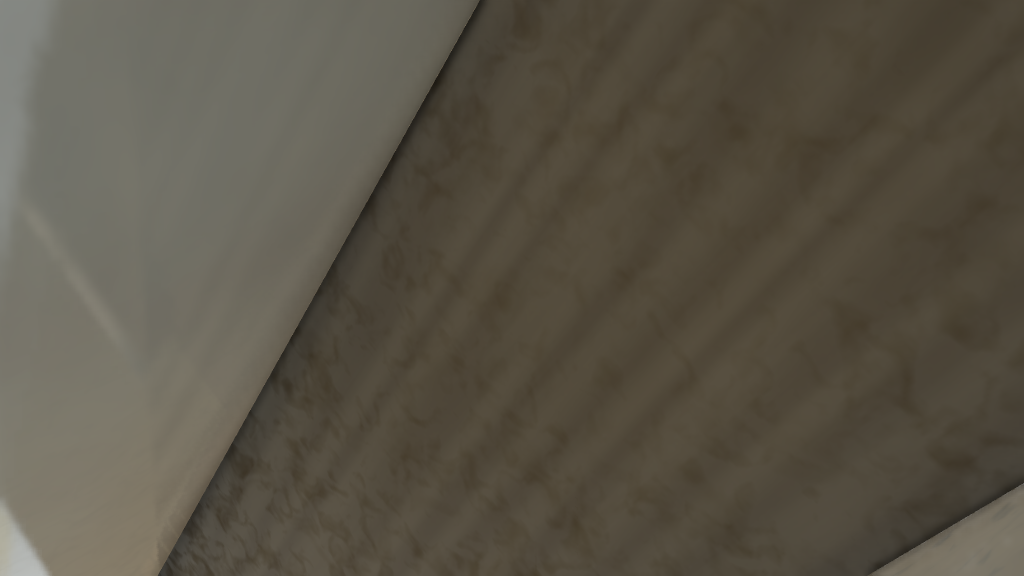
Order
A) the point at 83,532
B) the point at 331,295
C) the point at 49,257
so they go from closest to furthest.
the point at 49,257
the point at 331,295
the point at 83,532

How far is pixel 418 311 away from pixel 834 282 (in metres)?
0.36

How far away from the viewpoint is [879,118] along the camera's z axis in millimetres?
538

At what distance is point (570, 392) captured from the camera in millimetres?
743

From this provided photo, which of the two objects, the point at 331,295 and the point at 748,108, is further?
the point at 331,295

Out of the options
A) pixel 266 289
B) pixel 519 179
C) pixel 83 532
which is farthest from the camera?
pixel 83 532

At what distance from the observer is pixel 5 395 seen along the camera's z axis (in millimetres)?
667

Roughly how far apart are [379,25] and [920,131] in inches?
12.89

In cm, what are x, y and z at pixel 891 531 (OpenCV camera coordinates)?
(23.6, 15.2, 60.9)

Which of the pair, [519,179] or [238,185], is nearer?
[238,185]

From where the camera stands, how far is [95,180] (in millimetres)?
548

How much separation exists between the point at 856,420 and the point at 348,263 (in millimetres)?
452

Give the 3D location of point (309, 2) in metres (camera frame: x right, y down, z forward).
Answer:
(-0.114, -0.161, 0.552)

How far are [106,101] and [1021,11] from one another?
0.46m

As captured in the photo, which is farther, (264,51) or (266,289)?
(266,289)

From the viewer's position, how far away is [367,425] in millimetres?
916

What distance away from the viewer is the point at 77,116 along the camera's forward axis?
497mm

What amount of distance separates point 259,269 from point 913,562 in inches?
20.19

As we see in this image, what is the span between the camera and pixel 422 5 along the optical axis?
2.082 ft

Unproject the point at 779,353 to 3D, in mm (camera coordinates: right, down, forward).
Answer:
(170, 42, 621)

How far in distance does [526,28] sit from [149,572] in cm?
93.5

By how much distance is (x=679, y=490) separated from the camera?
705 mm

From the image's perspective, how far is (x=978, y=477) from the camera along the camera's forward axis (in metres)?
0.56
